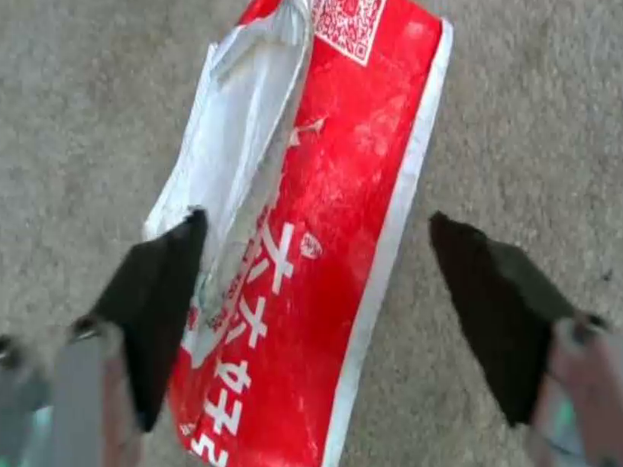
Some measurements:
Input: Give the depth of the red-and-white wrapper at column 323, row 219 relative to the camera. I need it in cm. Roughly is fine.
Output: 15 cm.
Input: If you measured from the camera, would the spot at pixel column 314, row 11 or the spot at pixel column 502, row 291 be closer?
Output: The spot at pixel column 502, row 291.
Input: Report the depth value at the spot at pixel column 477, row 465. I need it in cm. Roughly is fine.
Output: 16 cm.
Input: how far away is the spot at pixel column 305, row 287 from the camera in this shot
I need it in cm. Roughly is fine.
Output: 15 cm.
Input: What's the camera's distance to the spot at pixel column 419, row 325 (cm)? Roughly is fine.
Output: 16 cm.
Input: Estimate the camera's range to the spot at pixel column 395, row 371. I need it in cm. Roughly is fine.
Output: 16 cm.
Input: What is the Euclidean distance between the spot at pixel column 419, row 325 and the spot at pixel column 314, row 11 (cm)? Roughly is fine.
Output: 11 cm.
